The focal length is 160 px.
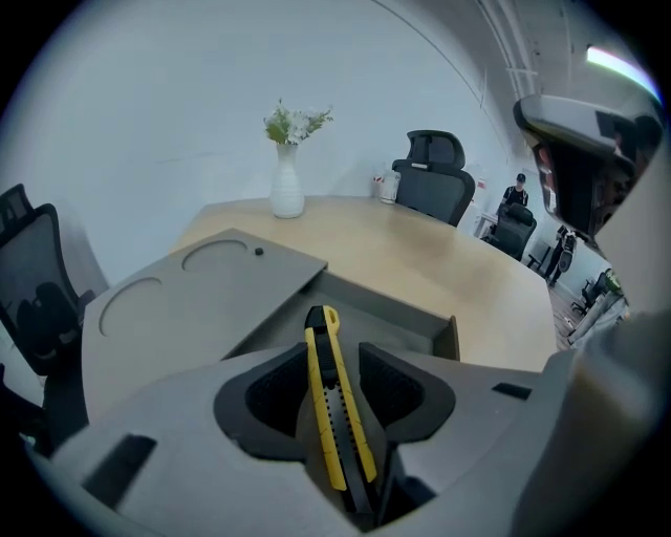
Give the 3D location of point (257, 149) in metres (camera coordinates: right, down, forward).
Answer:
(-0.339, -0.516, 0.573)

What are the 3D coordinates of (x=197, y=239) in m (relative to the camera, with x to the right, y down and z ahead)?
(-0.313, -0.058, 0.297)

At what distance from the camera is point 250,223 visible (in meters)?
0.390

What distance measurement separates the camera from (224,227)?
363 mm

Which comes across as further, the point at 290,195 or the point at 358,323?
the point at 290,195

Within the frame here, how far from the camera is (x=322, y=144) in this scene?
2.253 ft

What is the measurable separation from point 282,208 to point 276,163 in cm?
41.3

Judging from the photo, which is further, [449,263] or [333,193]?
[333,193]

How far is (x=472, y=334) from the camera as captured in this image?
0.158 m

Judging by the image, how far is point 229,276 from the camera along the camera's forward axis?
0.142 m

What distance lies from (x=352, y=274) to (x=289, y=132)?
34.4cm

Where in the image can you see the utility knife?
(334, 409)

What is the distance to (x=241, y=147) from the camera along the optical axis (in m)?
0.537

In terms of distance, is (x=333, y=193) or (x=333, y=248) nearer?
(x=333, y=248)

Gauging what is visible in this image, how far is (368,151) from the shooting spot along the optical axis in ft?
2.654

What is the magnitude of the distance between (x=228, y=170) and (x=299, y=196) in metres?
0.450

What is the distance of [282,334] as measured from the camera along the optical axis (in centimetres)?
14.2

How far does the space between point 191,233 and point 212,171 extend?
0.420 m
